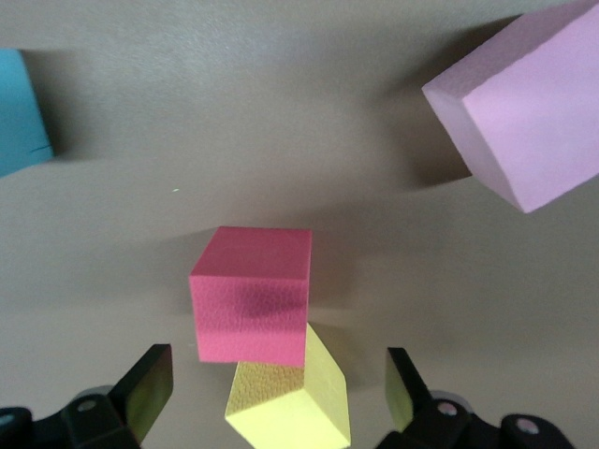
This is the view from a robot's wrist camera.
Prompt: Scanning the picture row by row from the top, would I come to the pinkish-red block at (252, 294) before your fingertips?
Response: yes

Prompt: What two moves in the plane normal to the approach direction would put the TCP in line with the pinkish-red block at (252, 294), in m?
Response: 0.015 to the left, 0.027 up

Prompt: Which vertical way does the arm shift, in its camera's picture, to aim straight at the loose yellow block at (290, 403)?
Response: down

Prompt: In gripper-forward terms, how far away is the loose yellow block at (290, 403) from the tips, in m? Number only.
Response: 0.050

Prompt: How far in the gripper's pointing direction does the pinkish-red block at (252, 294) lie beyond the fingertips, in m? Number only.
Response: 0.024

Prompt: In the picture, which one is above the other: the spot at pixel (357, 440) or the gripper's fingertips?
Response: the gripper's fingertips

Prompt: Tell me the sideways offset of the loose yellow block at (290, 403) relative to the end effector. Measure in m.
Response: 0.003 to the right

